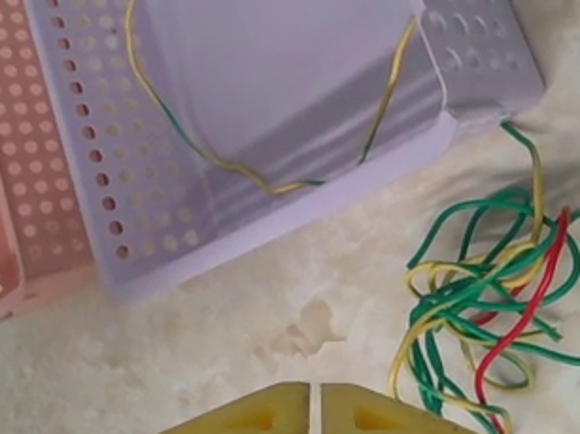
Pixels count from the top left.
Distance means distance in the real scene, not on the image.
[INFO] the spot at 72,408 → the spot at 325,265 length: 35 centimeters.
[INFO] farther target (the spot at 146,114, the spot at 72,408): The spot at 72,408.
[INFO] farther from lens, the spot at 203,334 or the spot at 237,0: The spot at 203,334.
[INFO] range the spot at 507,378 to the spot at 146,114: 26 centimeters.
